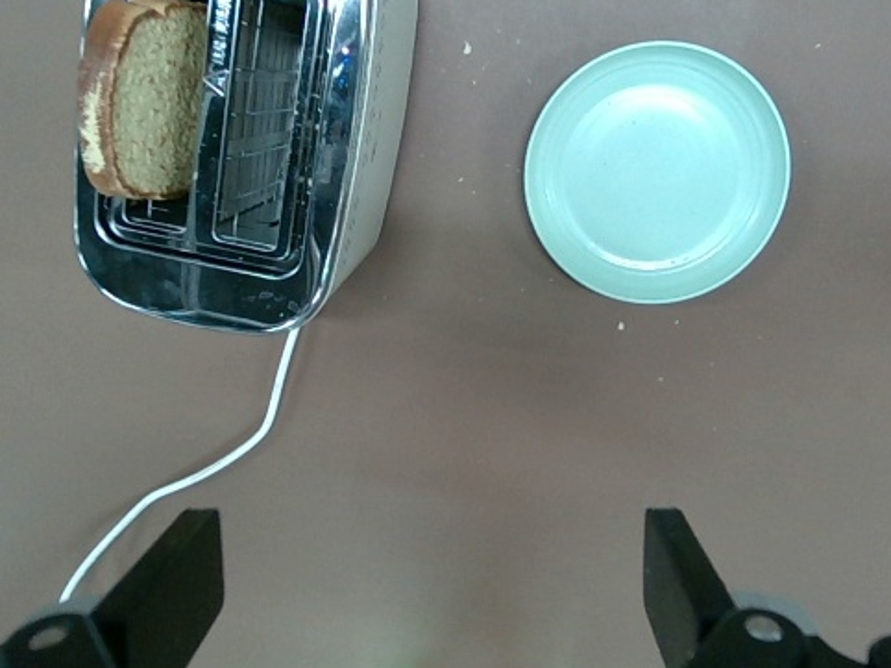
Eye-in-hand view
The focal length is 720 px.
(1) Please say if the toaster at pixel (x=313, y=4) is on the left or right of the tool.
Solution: Left.
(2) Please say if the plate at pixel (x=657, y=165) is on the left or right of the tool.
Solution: Right.
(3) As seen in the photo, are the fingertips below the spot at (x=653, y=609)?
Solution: No.
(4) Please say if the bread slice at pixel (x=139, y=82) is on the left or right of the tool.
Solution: Left.
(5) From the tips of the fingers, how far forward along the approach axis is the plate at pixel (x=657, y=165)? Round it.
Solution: 40 centimetres.
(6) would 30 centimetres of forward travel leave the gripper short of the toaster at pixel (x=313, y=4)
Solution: No.
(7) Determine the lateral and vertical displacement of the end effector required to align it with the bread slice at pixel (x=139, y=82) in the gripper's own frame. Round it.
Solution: Left 16 centimetres / up 13 centimetres.
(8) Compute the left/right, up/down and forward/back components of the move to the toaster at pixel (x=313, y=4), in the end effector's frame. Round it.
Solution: Left 8 centimetres / up 17 centimetres / forward 22 centimetres.
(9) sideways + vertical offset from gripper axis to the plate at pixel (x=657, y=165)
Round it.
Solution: Right 15 centimetres / up 9 centimetres.
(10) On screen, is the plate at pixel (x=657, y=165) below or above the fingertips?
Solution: Above.
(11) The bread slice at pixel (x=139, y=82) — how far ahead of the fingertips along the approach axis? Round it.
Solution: 20 centimetres.
